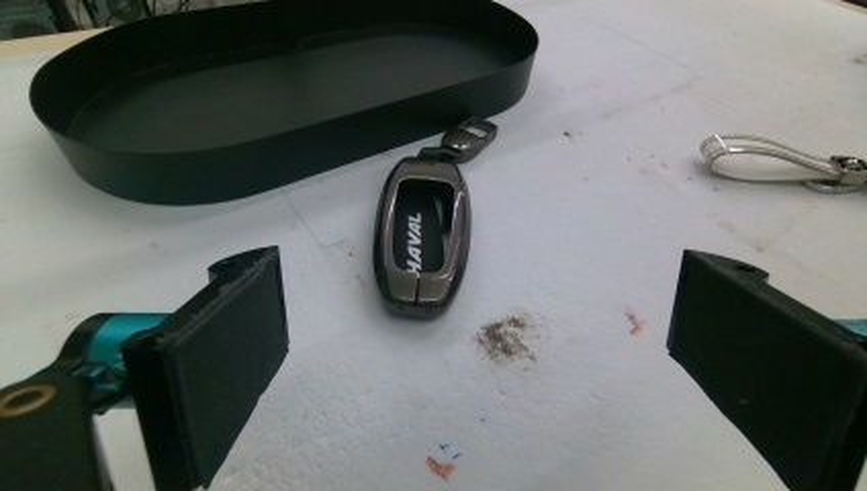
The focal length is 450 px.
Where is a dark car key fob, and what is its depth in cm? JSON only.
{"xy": [422, 215], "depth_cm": 20.3}
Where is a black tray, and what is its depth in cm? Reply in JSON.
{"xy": [205, 105], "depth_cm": 26.8}
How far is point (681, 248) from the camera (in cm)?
21.5
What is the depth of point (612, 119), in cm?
29.3
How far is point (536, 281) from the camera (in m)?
0.195
